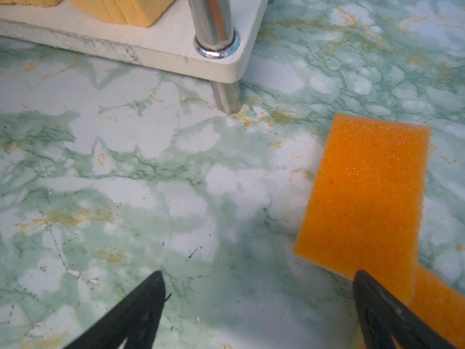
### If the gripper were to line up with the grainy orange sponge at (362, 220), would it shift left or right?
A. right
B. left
A.

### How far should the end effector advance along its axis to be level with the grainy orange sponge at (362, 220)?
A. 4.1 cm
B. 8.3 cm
A.

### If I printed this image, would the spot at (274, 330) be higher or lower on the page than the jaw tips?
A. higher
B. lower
B.

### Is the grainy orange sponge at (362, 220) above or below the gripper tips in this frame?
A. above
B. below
A.

